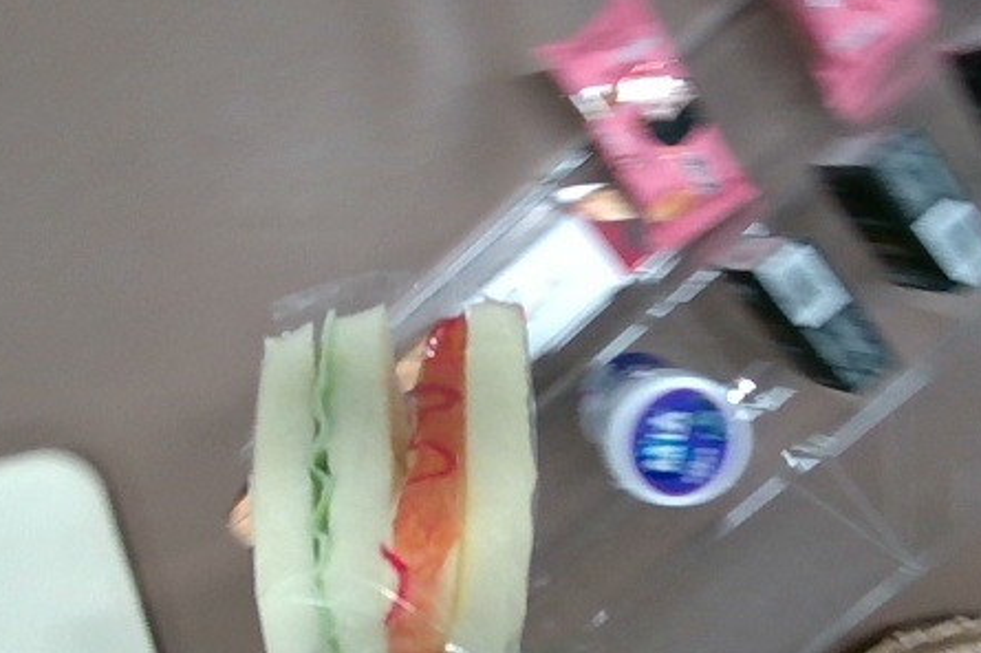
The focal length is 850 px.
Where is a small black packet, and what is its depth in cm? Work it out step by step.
Position in the image: (891, 179)
Opposite edges: (860, 137), (963, 286)
Span in pixels = √((963 − 860)² + (286 − 137)²) = 181 px
Real span ≈ 7.7 cm
Distance from the camera = focal length × real span ÷ span in pixels = 850 × 7.7 ÷ 181 = 36.2 cm
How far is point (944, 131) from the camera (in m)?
0.483
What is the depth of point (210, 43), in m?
0.473
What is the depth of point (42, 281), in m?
0.497
